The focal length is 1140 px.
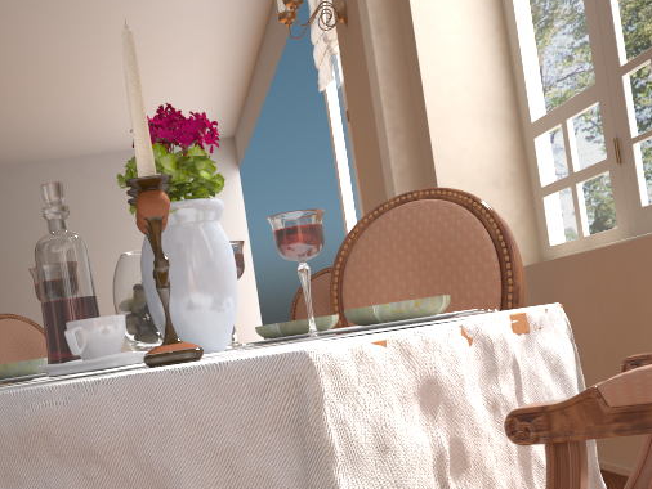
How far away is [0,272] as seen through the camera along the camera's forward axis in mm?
18203

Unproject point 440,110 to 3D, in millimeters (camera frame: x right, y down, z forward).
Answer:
(422, -496, 4255)

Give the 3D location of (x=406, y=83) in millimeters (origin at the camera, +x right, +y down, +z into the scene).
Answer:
(310, -619, 4434)

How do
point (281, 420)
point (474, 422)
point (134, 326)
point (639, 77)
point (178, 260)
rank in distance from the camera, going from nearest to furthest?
point (281, 420) < point (474, 422) < point (178, 260) < point (134, 326) < point (639, 77)

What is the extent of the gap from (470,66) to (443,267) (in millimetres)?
2283

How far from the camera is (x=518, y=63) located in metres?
4.22

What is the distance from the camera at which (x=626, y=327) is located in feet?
10.3

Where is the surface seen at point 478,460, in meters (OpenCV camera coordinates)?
(0.15, 0.21, 1.12)

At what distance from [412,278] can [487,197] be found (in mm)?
2139

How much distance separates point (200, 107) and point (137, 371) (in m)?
15.4

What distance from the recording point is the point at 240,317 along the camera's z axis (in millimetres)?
18644

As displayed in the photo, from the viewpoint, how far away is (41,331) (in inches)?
178

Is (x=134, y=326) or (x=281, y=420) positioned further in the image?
(x=134, y=326)

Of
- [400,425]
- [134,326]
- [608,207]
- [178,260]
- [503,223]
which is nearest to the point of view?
[400,425]

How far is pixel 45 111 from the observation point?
49.3 feet

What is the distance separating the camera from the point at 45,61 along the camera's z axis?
12606 mm

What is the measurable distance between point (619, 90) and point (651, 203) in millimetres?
364

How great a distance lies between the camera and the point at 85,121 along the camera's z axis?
630 inches

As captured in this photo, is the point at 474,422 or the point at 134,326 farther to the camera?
the point at 134,326

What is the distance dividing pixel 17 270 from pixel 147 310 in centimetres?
1750

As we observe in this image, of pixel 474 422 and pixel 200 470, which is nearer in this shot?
pixel 200 470

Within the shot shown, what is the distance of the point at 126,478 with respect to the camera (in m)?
0.91

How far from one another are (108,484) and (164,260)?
23 centimetres
